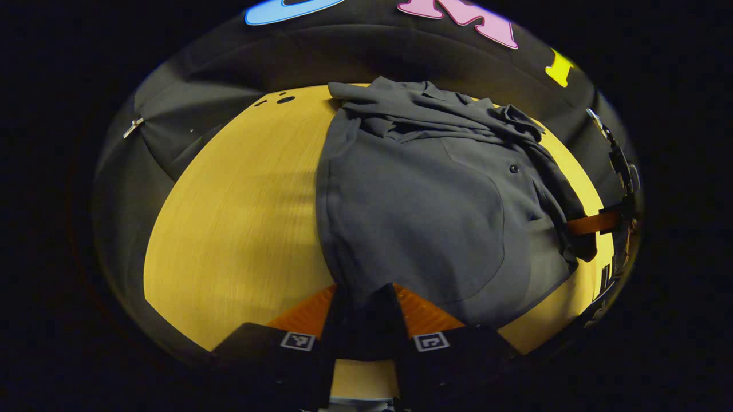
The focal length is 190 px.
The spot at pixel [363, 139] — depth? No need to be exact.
236 millimeters.
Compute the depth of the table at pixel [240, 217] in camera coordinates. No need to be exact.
179 millimeters.
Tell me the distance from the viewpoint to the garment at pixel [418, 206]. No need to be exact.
176 millimeters.
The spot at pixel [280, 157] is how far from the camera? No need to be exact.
236 millimeters.
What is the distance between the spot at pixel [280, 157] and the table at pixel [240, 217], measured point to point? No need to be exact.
114 millimeters.
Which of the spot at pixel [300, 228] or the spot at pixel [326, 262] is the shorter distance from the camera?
The spot at pixel [326, 262].
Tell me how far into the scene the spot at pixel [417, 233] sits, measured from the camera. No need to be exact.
158 millimeters.
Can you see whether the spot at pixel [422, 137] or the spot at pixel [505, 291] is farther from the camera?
The spot at pixel [422, 137].
